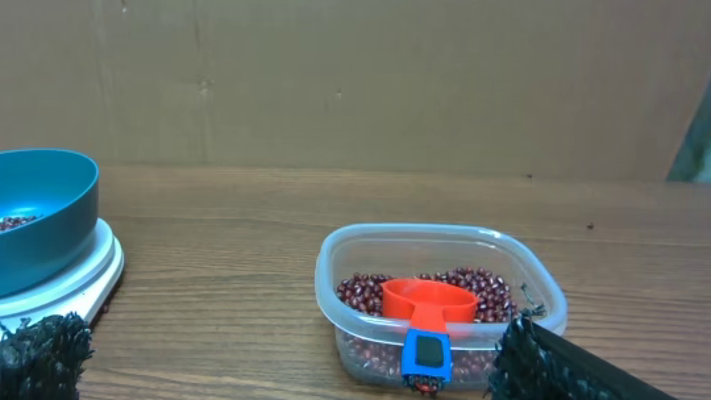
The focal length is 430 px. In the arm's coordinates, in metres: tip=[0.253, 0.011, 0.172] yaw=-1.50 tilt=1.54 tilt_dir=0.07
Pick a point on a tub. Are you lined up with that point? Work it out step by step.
Tub: at (361, 357)
Going straight down, the gripper lands: below the image
Offset right in the image ≈ 0.043 m
Offset up in the image ≈ 0.128 m
Image right, in the arm's axes = (cos(yaw), sin(yaw)) = (cos(-1.50), sin(-1.50)) = (0.071, -0.997)
Image up, in the arm's axes = (-sin(yaw), cos(yaw)) = (0.997, 0.071)
Move = offset right × image right + offset up × image up = 0.043 × (0.071, -0.997) + 0.128 × (0.997, 0.071) = (0.131, -0.034) m
New position = tip + move = (0.253, 0.011) + (0.131, -0.034) = (0.384, -0.023) m
Length of the move = √(0.131² + (-0.034)²) = 0.135 m
Lined up (within 0.02 m)? 0.135 ≥ 0.02, so no
